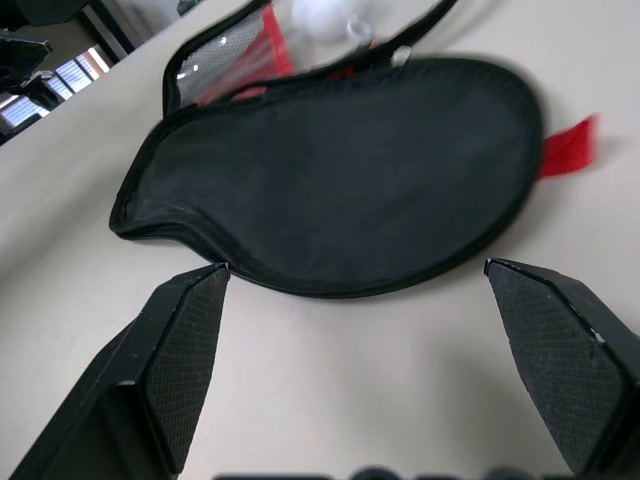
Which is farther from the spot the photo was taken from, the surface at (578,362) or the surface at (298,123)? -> the surface at (298,123)
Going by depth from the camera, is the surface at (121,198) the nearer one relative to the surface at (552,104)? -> no
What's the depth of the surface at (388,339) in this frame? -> 6 inches
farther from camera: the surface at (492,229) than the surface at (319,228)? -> no
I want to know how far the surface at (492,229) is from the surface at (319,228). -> 3 inches
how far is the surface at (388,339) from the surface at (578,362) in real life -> 3 inches
